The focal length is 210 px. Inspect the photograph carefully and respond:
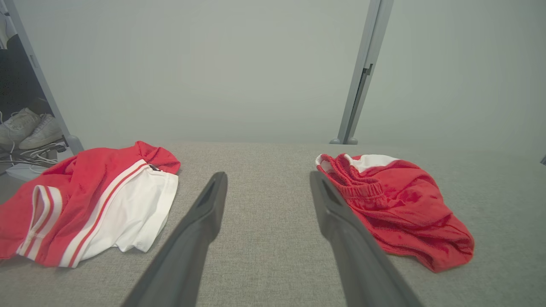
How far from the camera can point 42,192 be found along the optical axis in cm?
20.6

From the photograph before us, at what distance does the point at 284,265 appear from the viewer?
8.77 inches

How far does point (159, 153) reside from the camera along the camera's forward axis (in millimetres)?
340

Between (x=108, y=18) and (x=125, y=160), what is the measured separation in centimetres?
50.7

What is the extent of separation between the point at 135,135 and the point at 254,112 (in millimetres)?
423

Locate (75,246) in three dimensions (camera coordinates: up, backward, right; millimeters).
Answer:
(-87, -210, -207)

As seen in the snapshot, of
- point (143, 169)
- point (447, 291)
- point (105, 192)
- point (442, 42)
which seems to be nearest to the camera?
point (447, 291)

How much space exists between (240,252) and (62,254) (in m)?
0.18

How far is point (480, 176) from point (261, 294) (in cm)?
47.8

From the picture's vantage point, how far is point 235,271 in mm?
216

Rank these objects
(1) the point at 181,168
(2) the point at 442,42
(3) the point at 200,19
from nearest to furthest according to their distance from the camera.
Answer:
(1) the point at 181,168
(3) the point at 200,19
(2) the point at 442,42

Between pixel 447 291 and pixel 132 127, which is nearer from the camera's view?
pixel 447 291

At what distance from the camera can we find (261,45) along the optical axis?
1.984 feet

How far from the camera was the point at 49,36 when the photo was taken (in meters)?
0.54

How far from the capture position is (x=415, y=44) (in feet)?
2.08

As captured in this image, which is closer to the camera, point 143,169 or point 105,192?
point 105,192

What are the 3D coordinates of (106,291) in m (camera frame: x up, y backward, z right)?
(-0.123, -0.193, -0.161)

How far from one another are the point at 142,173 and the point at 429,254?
1.210 feet

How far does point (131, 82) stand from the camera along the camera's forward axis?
630 mm

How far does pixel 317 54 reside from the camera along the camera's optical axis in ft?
2.06

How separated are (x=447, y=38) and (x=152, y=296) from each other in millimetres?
911

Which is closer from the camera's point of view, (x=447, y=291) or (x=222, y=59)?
(x=447, y=291)

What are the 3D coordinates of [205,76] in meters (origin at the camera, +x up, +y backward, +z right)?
(0.267, -0.639, -0.209)
